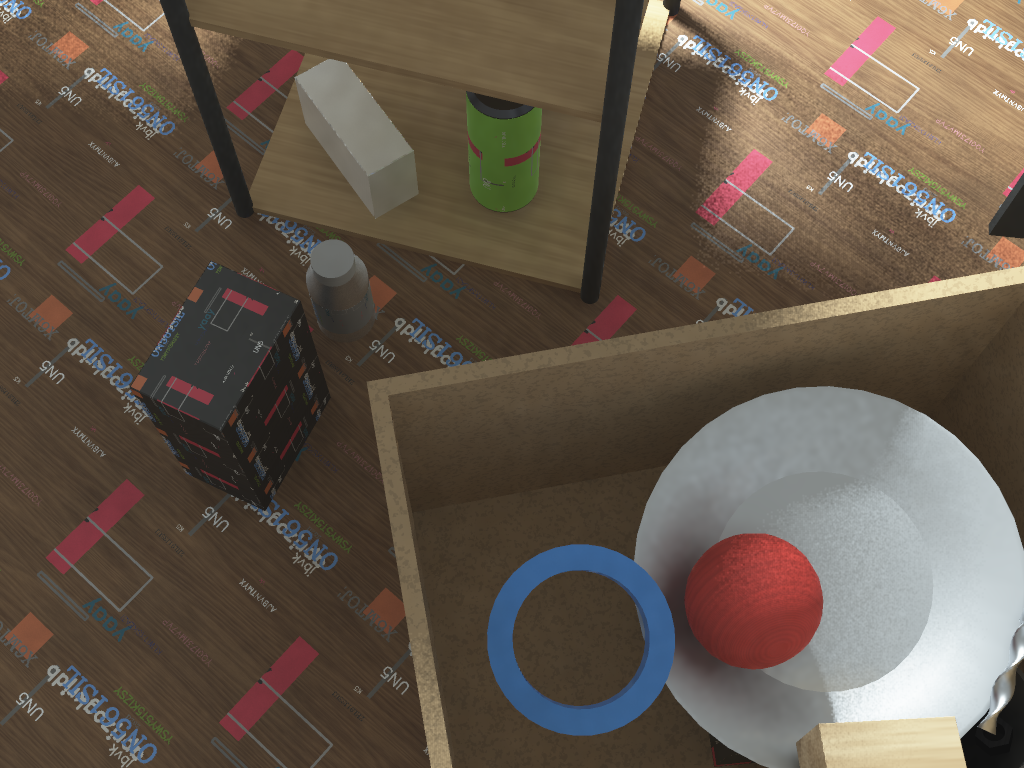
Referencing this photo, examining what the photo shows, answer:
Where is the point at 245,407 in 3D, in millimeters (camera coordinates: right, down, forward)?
(-162, 14, 813)

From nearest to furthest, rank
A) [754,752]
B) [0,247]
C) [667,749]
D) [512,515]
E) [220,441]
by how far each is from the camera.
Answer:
[754,752] → [220,441] → [667,749] → [512,515] → [0,247]

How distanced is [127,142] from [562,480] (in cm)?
44.4

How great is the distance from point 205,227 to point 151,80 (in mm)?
146

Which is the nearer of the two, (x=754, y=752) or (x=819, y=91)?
(x=754, y=752)

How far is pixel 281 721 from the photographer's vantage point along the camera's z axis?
0.88 meters

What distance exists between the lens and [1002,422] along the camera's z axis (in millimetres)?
849

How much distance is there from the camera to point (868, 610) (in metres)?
0.78

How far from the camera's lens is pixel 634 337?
2.465ft

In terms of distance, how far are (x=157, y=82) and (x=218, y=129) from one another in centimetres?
19.2

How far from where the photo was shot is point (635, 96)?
1.07m

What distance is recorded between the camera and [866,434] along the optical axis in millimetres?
793

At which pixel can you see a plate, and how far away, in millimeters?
(872, 550), 789 millimeters

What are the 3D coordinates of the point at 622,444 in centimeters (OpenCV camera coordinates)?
(7.4, 4.0, 89.0)

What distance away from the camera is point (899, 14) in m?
1.11

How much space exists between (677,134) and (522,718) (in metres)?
0.47

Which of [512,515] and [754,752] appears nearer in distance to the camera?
[754,752]

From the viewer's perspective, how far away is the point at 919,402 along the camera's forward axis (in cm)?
93.2

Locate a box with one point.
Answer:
(235, 384)
